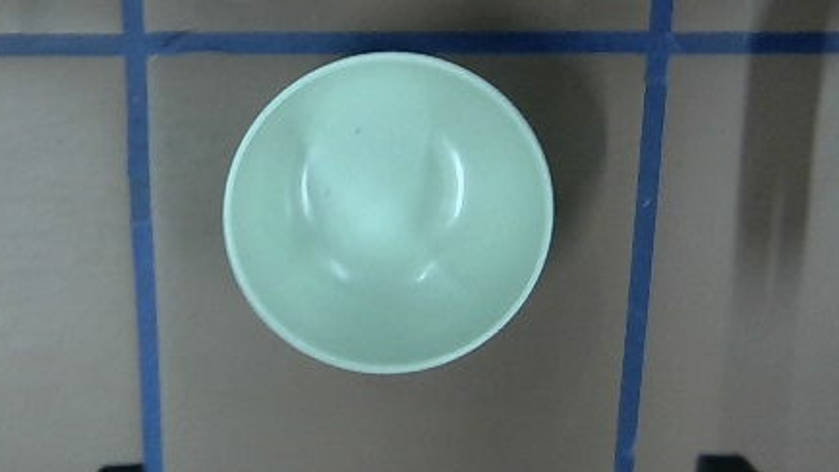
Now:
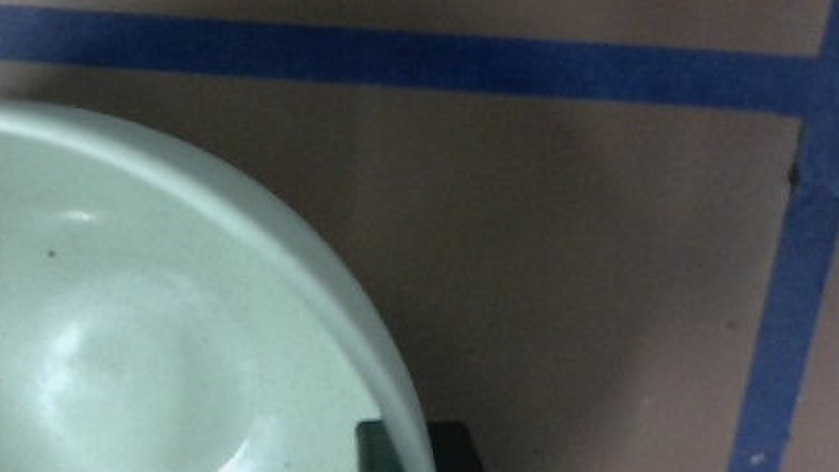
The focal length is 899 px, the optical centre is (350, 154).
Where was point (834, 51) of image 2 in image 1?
[654, 28]
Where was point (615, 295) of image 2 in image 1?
[582, 134]
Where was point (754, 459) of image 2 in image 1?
[646, 203]
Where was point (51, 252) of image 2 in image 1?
[357, 130]
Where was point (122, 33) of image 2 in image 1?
[380, 40]
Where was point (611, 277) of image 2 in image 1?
[579, 126]
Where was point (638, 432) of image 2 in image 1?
[597, 195]
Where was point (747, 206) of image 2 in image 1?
[629, 92]
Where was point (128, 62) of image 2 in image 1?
[382, 51]
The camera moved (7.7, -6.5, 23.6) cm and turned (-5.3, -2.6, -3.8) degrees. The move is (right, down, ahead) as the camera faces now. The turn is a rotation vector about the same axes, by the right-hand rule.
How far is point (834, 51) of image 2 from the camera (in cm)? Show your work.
Match in image 1: (654, 28)
Lens distortion: small
Corrected for the turn = (654, 28) rotated by (5.3, 2.6, 3.8) degrees = (717, -38)
Disparity in x = 717 - 834 = -117 px
Pixels from centre = 717 - 350 = 367 px
Depth = (focal length * move right - pixels from centre * move ahead) / disparity = (899 * 7.7 - 367 * 23.6) / (-117) = (6922.3 - 8661.2) / (-117) = -1738.9 / (-117) = 14.9 cm
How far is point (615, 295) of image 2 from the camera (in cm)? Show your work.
Match in image 1: (582, 134)
Lens distortion: small
Corrected for the turn = (582, 134) rotated by (5.3, 2.6, 3.8) degrees = (631, 67)
Disparity in y = 67 - 295 = -228 px
Pixels from centre = 67 - 154 = -87 px
Depth = (focal length * move down - pixels from centre * move ahead) / disparity = (899 * (-6.5) - (-87) * 23.6) / (-228) = (-5843.5 - (-2053.2)) / (-228) = -3790.3 / (-228) = 16.6 cm
